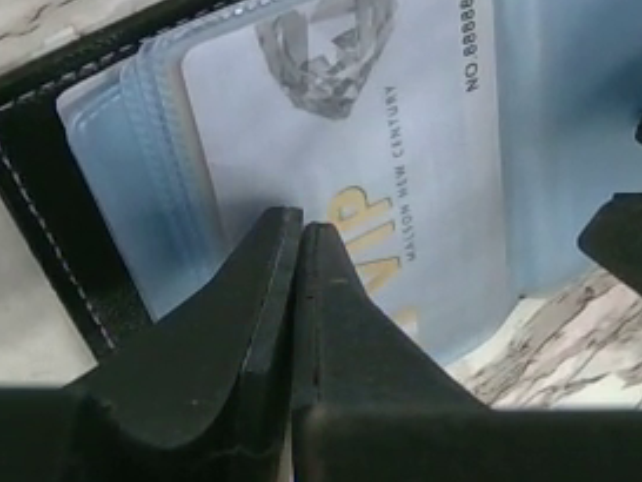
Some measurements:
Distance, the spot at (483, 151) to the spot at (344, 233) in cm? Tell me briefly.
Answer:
roughly 3.2 cm
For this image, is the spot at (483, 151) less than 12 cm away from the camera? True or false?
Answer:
False.
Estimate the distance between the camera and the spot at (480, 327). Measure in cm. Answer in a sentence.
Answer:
It's roughly 20.1 cm from the lens.
